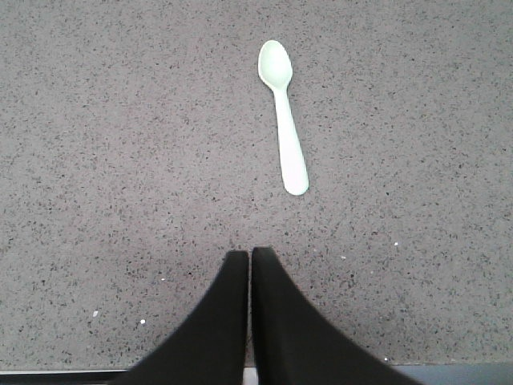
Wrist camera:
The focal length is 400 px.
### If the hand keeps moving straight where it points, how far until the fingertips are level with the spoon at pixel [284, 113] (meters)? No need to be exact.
approximately 0.25 m

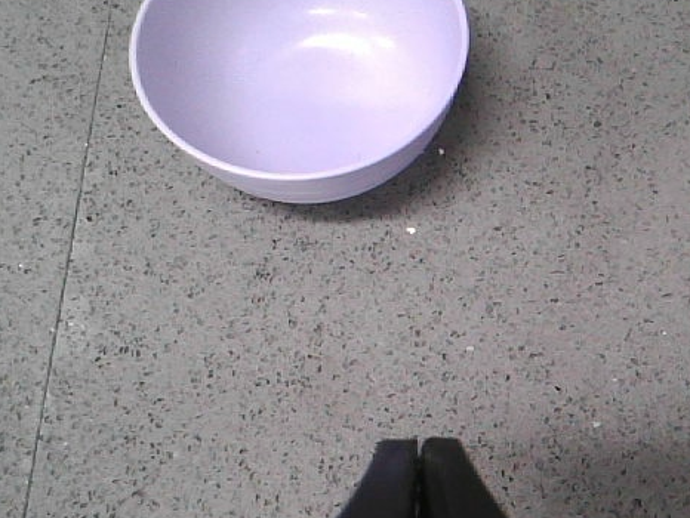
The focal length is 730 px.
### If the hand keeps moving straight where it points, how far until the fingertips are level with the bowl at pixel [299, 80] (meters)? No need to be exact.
approximately 0.26 m

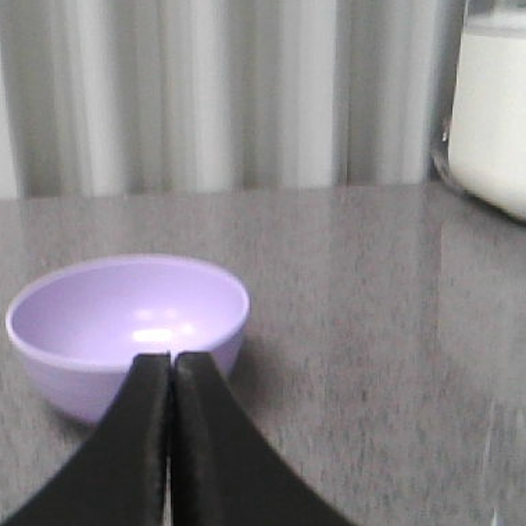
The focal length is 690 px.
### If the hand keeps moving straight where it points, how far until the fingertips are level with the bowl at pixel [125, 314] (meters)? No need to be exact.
approximately 0.28 m

